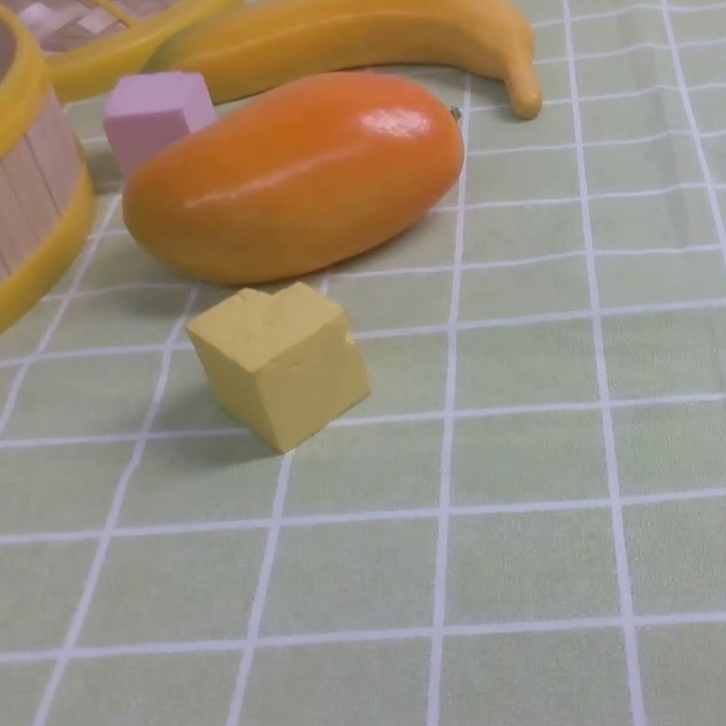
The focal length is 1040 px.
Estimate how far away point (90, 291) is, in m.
0.39
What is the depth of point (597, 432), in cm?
31.4
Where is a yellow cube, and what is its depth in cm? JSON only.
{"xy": [280, 358], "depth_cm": 30.5}
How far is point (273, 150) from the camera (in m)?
0.36
